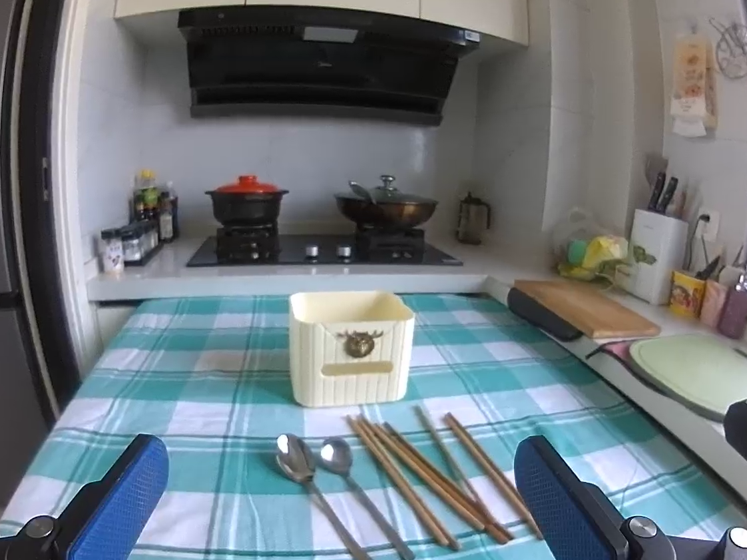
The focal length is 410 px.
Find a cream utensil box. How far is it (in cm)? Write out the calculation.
Position in the image: (349, 341)
Edge pixels: (289, 350), (411, 347)
Size in the image = √((411 − 289)² + (350 − 347)²) = 122 px
Physical size ≈ 16.0 cm
Depth = focal length × physical size / size in the image = 410 × 16.0 / 122 = 53.8 cm
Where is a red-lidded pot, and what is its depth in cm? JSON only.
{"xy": [242, 203], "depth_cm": 108.0}
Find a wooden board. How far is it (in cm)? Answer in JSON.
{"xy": [582, 305], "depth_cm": 76.5}
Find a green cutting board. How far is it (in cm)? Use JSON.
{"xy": [689, 368], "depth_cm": 49.7}
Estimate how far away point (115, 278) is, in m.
0.89
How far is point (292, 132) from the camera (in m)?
1.34
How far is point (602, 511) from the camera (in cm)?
6.8
